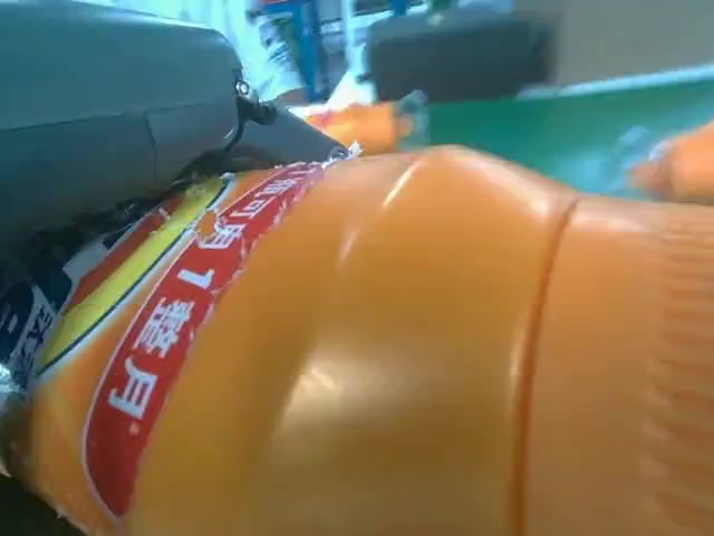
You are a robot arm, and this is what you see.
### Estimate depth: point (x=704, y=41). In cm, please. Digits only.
64.4

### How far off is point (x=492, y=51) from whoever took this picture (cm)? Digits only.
62.6

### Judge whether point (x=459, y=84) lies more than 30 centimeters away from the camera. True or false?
true

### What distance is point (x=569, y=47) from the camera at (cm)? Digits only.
63.4

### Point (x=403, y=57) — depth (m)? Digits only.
0.625

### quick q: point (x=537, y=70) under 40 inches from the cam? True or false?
true

